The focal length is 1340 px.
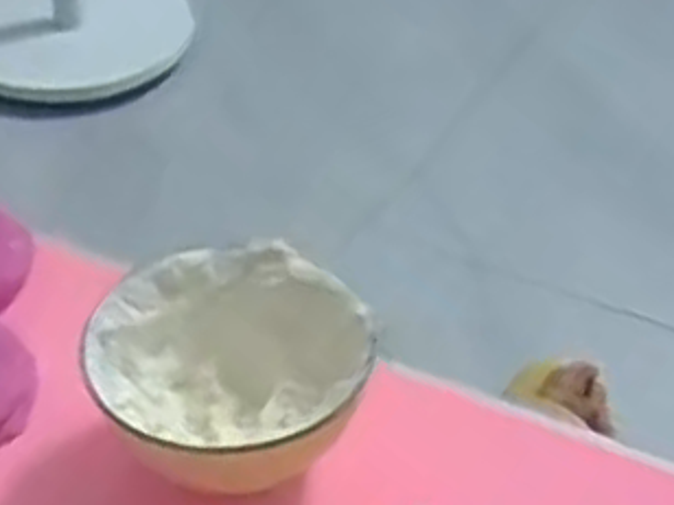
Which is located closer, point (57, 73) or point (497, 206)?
point (57, 73)

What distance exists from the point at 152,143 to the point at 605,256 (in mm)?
585

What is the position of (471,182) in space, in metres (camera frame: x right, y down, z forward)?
(0.171, -0.089, 1.745)

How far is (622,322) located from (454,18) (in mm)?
581

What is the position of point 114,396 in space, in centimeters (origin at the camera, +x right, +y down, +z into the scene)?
(-9.0, 5.9, 54.0)

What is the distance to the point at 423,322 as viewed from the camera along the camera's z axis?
1.41m

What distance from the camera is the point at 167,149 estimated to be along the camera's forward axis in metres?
1.61

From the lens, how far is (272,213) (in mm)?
1611

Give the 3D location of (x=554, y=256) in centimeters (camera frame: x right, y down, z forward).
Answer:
(27.7, 0.6, 174.4)

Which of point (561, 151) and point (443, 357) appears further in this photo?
point (561, 151)

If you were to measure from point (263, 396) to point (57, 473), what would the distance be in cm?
9.2

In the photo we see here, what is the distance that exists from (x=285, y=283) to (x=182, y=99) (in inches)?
41.62

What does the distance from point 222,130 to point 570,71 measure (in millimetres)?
448

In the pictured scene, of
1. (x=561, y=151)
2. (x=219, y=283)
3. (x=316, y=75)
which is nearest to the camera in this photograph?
(x=219, y=283)

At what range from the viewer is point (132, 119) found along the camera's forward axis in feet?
5.26

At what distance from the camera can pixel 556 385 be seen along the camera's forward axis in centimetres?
106.6

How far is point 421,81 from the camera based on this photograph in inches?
68.70

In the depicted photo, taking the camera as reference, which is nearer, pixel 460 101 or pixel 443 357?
pixel 443 357

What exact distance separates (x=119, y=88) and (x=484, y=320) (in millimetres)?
528

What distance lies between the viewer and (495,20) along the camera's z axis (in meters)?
1.75

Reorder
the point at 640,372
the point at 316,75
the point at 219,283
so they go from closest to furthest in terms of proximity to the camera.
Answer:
the point at 219,283 → the point at 640,372 → the point at 316,75

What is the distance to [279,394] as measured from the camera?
556 millimetres

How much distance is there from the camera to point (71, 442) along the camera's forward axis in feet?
1.81
